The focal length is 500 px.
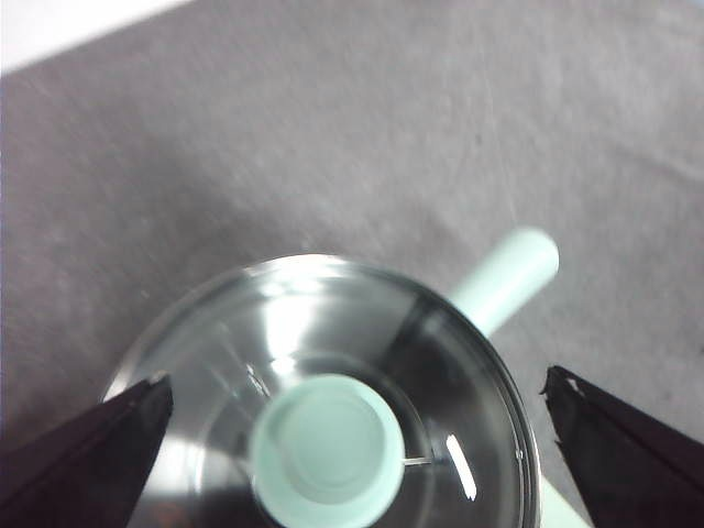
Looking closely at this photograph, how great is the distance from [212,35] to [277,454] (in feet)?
1.362

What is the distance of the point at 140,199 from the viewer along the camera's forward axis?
1.224 feet

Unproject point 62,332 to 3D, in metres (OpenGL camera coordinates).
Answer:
(-0.193, -0.044, -0.325)

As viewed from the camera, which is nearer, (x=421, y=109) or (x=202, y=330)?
(x=202, y=330)

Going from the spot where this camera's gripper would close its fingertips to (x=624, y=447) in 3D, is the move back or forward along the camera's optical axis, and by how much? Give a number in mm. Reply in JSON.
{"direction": "back", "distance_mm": 34}

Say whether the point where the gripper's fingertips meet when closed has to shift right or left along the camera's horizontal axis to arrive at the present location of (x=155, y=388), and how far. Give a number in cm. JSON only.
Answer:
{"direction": "left", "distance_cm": 4.7}

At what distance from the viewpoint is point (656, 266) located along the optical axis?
15.90 inches

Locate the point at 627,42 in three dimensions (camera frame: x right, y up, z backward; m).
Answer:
(0.277, 0.231, -0.520)

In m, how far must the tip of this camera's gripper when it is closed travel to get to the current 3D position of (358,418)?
0.034

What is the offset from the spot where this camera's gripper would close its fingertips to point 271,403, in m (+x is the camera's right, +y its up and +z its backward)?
(-0.030, -0.015, -0.039)

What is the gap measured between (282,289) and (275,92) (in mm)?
278

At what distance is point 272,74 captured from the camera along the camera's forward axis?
17.42 inches

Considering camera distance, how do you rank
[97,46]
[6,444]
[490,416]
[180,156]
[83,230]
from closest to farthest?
[490,416] < [6,444] < [83,230] < [180,156] < [97,46]

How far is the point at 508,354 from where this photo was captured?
0.358 m

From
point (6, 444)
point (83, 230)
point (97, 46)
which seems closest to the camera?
point (6, 444)

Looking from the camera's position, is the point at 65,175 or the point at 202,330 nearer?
the point at 202,330

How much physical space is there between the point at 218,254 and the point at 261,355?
17.1cm

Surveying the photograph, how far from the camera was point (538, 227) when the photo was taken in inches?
16.05

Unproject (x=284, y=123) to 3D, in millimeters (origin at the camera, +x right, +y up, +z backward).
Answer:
(-64, 118, -420)

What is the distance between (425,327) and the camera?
21.7cm

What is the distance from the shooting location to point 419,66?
0.469 m

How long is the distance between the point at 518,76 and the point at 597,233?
174 millimetres

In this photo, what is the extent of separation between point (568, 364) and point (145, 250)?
1.025 feet

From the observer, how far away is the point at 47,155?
1.247 ft

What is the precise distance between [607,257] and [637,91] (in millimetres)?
198

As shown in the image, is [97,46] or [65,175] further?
[97,46]

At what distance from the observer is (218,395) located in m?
0.195
